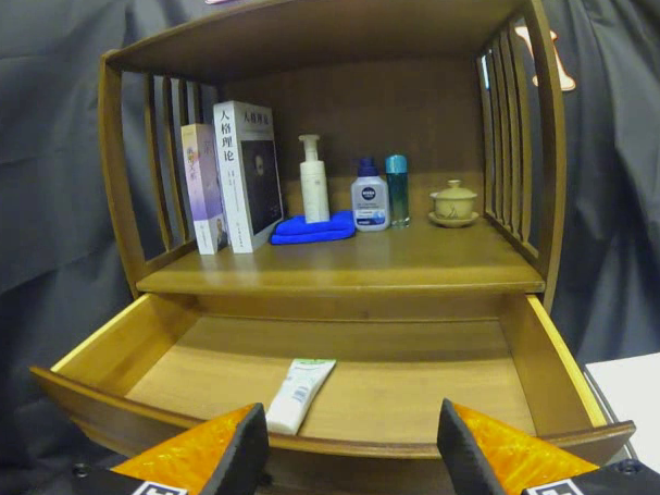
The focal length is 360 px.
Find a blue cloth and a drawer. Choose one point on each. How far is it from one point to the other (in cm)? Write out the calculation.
Blue cloth: at (299, 231), depth ≈ 54.5 cm
Drawer: at (188, 359), depth ≈ 43.5 cm
Difference in the image plane ≈ 25.3 cm
Depth difference = 54.5 - 43.5 = 11.0 cm
Straight-line distance = √(difference in the image plane² + depth difference²) = √(25.3² + 11.0²) = 27.6 cm
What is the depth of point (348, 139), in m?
0.639
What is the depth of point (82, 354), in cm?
29.2
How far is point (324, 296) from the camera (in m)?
0.372
